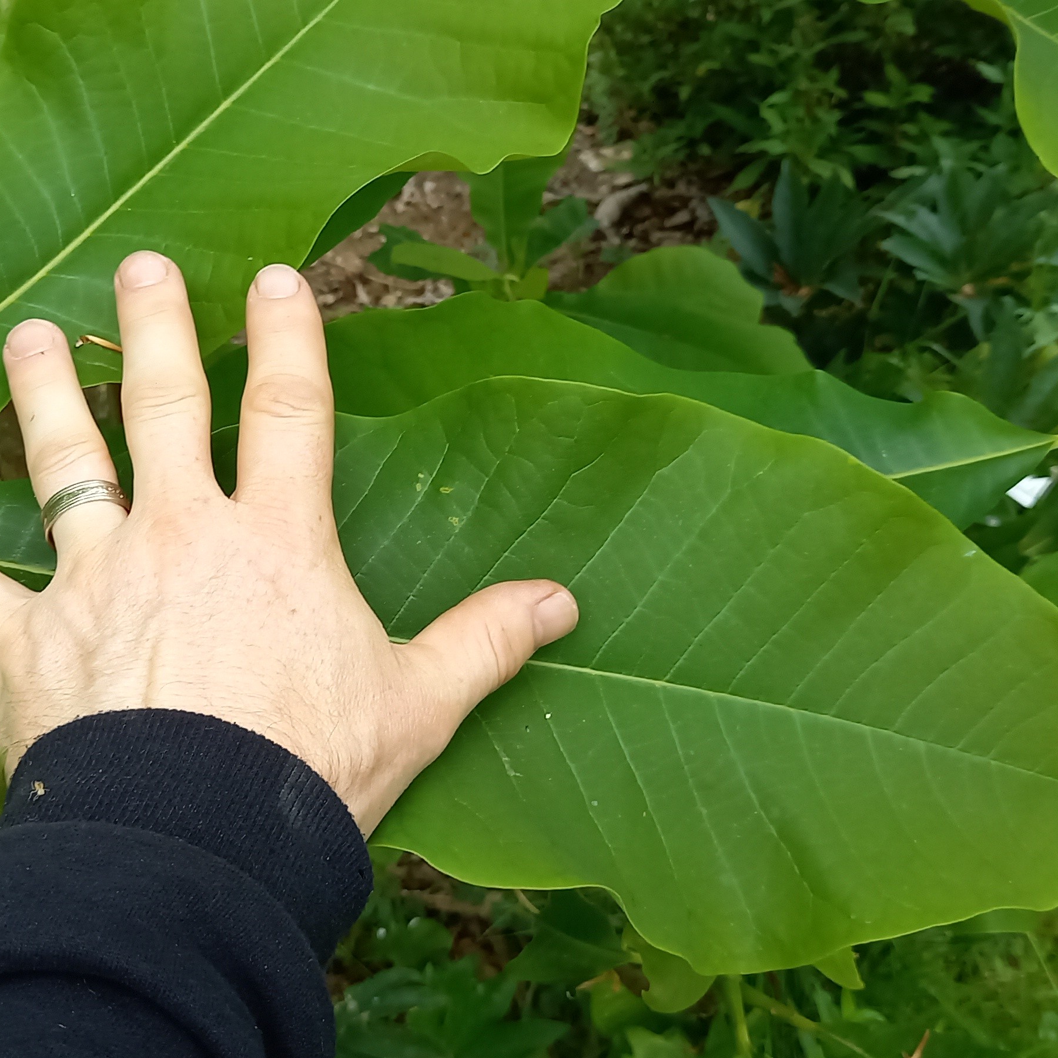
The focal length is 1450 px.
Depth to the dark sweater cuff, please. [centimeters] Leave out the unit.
45.6
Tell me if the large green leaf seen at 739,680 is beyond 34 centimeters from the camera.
Yes.
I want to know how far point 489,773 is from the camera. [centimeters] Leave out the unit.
51.4
